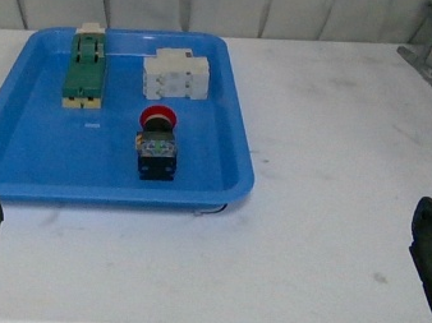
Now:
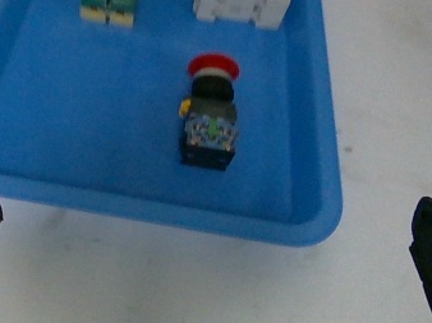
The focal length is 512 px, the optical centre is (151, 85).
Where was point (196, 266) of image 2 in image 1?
[156, 236]
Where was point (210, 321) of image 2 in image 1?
[168, 266]
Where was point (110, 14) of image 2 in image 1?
[83, 101]
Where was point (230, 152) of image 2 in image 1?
[173, 159]
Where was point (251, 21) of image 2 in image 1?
[186, 96]
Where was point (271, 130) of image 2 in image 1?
[206, 156]
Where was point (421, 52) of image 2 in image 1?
[317, 102]
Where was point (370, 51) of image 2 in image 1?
[278, 105]
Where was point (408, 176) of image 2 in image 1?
[313, 172]
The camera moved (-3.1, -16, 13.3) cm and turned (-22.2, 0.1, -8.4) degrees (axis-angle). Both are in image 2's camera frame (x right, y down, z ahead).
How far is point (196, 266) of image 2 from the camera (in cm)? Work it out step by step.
Match in image 1: (156, 236)
Lens distortion: small
Without the rotation = (156, 236) rotated by (22.2, -0.1, 8.4) degrees = (148, 33)
Disparity in y = 33 - 266 = -233 px
Pixels from centre = 33 - 85 = -52 px
Depth = (focal length × move down - pixels from centre × move ahead) / disparity = (512 × (-16) - (-52) × 13.3) / (-233) = (-8192 - (-691.6)) / (-233) = -7500.4 / (-233) = 32.2 cm
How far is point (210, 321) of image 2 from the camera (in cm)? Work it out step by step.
Match in image 1: (168, 266)
Lens distortion: small
Without the rotation = (168, 266) rotated by (22.2, -0.1, 8.4) degrees = (155, 62)
Disparity in y = 62 - 321 = -259 px
Pixels from centre = 62 - 85 = -23 px
Depth = (focal length × move down - pixels from centre × move ahead) / disparity = (512 × (-16) - (-23) × 13.3) / (-259) = (-8192 - (-305.9)) / (-259) = -7886.1 / (-259) = 30.4 cm
